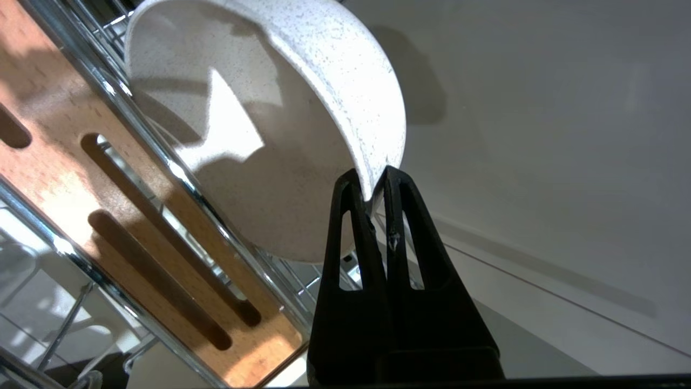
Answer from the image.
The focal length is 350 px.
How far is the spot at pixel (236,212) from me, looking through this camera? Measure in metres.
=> The estimated depth of the spot at pixel (236,212) from the camera is 0.196 metres.
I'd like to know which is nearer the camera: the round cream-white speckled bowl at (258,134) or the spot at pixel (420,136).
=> In the depth comparison of the round cream-white speckled bowl at (258,134) and the spot at pixel (420,136), the closer one is the round cream-white speckled bowl at (258,134).
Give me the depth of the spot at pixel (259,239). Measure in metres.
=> The spot at pixel (259,239) lies at roughly 0.196 metres from the camera.
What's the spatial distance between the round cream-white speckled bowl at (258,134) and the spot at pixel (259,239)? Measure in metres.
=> The estimated distance from the spot at pixel (259,239) to the round cream-white speckled bowl at (258,134) is 0.057 metres.
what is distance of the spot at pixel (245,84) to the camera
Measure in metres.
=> Judging by eye, the spot at pixel (245,84) is 0.175 metres from the camera.
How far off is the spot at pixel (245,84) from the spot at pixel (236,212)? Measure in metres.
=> The spot at pixel (236,212) and the spot at pixel (245,84) are 0.069 metres apart.
